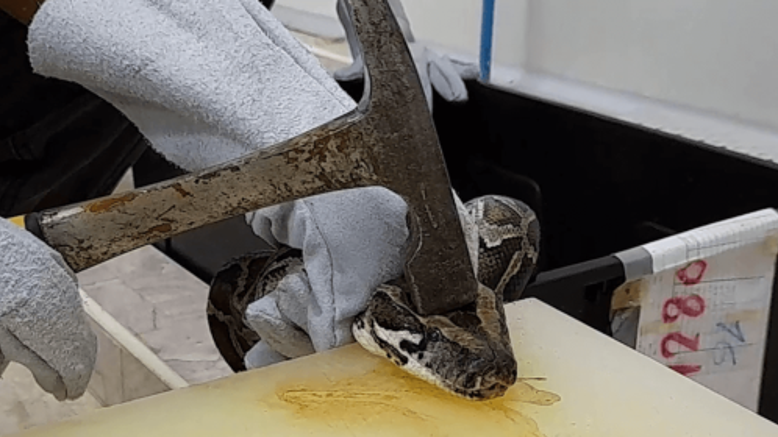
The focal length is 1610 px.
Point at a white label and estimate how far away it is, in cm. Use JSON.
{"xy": [713, 303], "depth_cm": 112.6}
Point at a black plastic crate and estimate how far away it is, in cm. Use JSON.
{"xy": [611, 213], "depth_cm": 141.2}
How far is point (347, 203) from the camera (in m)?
0.910
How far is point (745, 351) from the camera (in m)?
1.153
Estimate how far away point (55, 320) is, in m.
0.828
